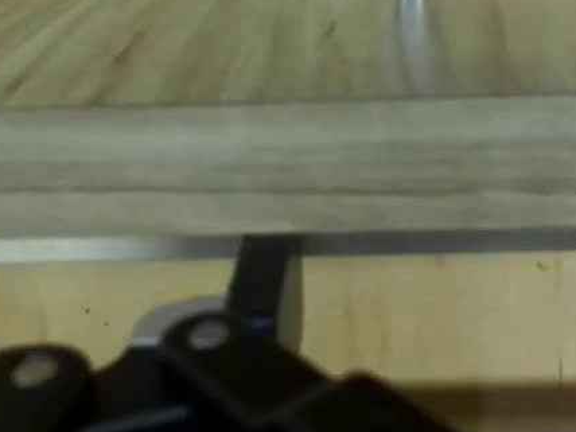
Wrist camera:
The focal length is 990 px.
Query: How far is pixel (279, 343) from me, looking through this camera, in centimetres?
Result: Roughly 11.7 cm from the viewpoint.
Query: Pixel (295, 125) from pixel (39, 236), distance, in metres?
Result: roughly 0.043 m
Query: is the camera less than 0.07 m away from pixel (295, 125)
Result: no
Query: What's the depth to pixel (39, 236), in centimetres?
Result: About 15.2 cm from the camera.
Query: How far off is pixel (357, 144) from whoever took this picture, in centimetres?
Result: Estimated at 14.0 cm.
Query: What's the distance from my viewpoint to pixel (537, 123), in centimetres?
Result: Its depth is about 13.6 cm.
